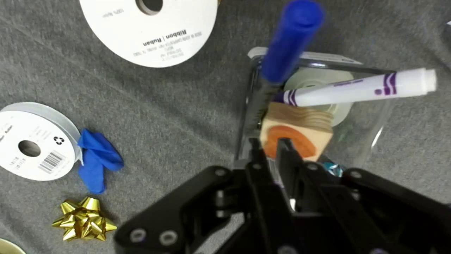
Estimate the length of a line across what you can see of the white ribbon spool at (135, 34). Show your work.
True size ~ 9.1 cm
Edge pixels: (94, 34), (210, 34)
Size in the image = 210 - 94 = 116 px
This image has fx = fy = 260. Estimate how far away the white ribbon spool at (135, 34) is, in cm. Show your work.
Distance = focal length * true size / size in the image = 260 * 9.1 / 116 = 20.4 cm
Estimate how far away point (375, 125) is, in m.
0.28
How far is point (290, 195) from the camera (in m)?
0.14
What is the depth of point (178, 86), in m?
0.25
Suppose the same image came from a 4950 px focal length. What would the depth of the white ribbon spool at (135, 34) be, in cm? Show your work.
Distance = focal length * true size / size in the image = 4950 * 9.1 / 116 = 388.3 cm
